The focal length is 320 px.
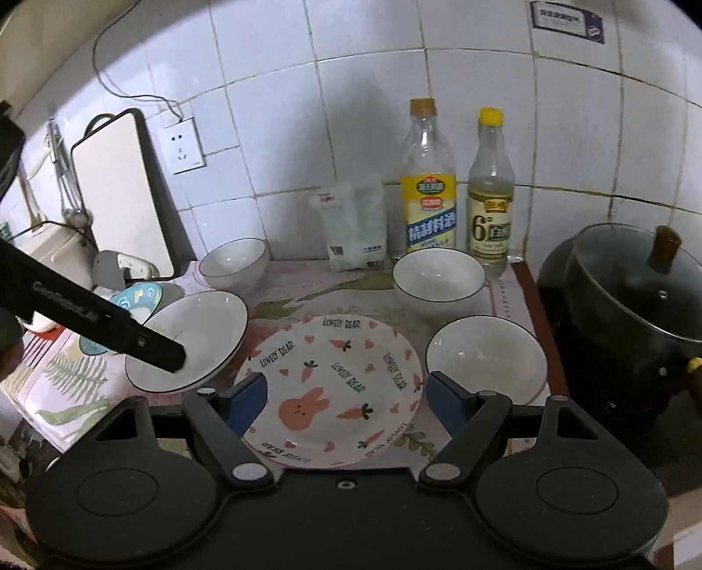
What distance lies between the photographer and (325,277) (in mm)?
516

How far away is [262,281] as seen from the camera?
539mm

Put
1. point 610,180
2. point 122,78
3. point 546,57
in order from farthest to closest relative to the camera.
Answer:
point 122,78 → point 610,180 → point 546,57

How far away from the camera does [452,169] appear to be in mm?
381

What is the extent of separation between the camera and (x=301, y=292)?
500mm

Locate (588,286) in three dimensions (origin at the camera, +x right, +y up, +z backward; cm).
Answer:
(26.0, 1.8, -28.0)

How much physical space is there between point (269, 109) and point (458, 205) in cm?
31.8

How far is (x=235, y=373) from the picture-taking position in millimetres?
384

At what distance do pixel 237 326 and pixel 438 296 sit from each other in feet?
0.901

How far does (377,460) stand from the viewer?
0.277 m

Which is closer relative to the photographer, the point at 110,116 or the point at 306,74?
the point at 306,74

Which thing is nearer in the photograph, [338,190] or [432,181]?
[432,181]

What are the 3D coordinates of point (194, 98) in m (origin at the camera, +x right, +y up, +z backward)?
(-0.249, 0.337, -0.414)

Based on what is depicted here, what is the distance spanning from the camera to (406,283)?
41.6 centimetres

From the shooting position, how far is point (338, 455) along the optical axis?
283 millimetres

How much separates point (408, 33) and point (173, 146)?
16.79 inches

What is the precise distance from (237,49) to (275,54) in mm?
64

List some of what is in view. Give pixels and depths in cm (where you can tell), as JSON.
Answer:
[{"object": "blue egg-print plate", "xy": [136, 298], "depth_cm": 55.2}, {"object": "rabbit-and-carrot plate", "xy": [333, 390], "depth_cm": 34.6}, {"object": "white bag", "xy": [355, 228], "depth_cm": 47.6}, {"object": "dark lidded pot", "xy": [632, 290]}, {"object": "cutting board", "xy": [122, 198], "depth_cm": 52.5}, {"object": "white deep plate", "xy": [193, 338], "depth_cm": 43.8}]
